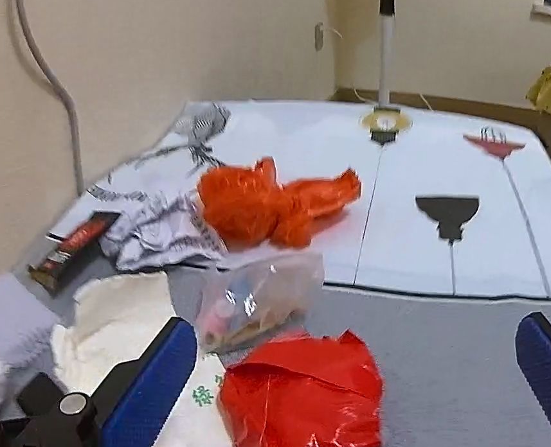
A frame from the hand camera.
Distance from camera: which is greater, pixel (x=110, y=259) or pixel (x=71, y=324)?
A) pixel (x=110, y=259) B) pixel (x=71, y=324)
A)
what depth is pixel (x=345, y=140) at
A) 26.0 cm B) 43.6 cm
B)
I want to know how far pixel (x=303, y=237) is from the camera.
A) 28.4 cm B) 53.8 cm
A)
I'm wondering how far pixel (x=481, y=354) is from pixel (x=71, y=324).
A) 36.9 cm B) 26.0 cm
B)
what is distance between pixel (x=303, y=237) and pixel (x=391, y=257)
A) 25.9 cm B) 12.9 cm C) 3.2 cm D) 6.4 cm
D)
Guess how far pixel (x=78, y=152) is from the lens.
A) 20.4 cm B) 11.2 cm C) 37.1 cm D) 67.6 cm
C)
